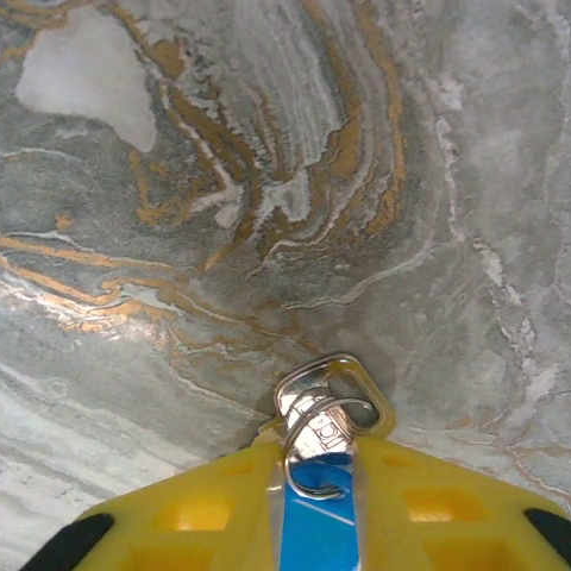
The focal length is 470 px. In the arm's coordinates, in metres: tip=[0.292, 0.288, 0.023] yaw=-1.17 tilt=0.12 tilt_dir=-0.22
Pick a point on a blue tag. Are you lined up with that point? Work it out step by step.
Blue tag: pixel (318, 528)
Where the gripper would land: (316, 442)
Error right in the image ≈ -0.001 m
Error up in the image ≈ -0.020 m
Image right, in the arm's axes = (cos(yaw), sin(yaw)) = (cos(-1.17), sin(-1.17)) = (0.390, -0.921)
Image up, in the arm's axes = (-sin(yaw), cos(yaw)) = (0.921, 0.390)
Move = error right × image right + error up × image up = -0.001 × (0.390, -0.921) + (-0.020) × (0.921, 0.390) = (-0.019, -0.007) m
Target = tip + move = (0.292, 0.288) + (-0.019, -0.007) = (0.273, 0.281) m
Length of the move = √((-0.019)² + (-0.007)²) = 0.02025 m
Lined up (within 0.02 m)? 0.02025 ≥ 0.02, so no
